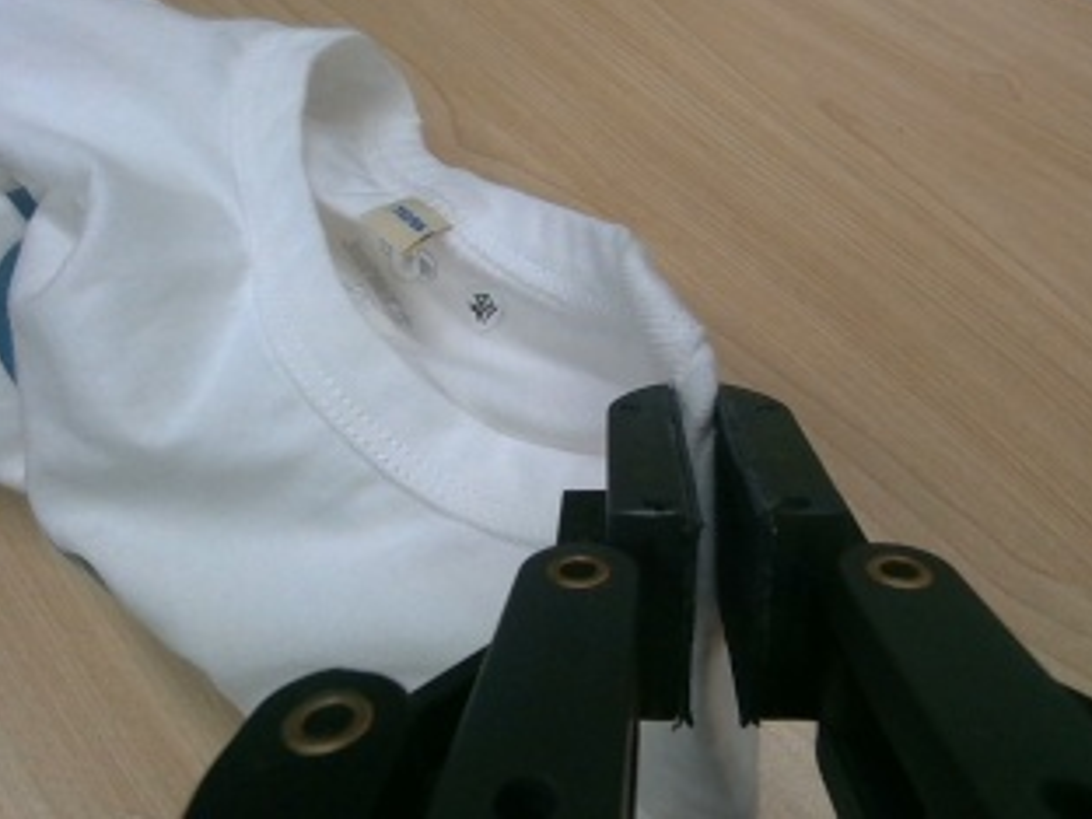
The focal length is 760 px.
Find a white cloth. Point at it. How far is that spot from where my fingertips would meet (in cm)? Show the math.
Where the fingertips would meet: at (685, 442), depth ≈ 11.2 cm
White cloth: at (288, 414), depth ≈ 12.3 cm
Ahead = object depth - fingertip depth = 12.3 - 11.2 = 1.1 cm
Right of the fingertips ≈ -6.3 cm
Down from the fingertips ≈ -0.4 cm
Straight-line distance = sqrt(ahead^2 + right^2 + down^2) = sqrt(1.1^2 + (-6.3)^2 + (-0.4)^2) = 6.4 cm
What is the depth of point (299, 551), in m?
0.124
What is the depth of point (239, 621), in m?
0.122
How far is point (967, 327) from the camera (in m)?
0.229
